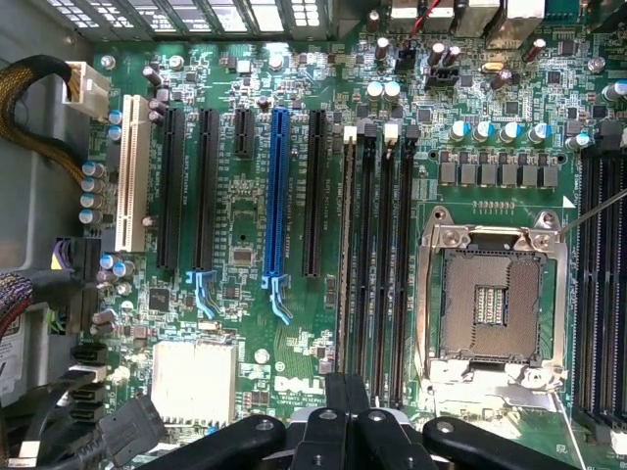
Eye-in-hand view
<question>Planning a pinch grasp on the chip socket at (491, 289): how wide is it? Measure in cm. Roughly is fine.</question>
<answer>5 centimetres</answer>
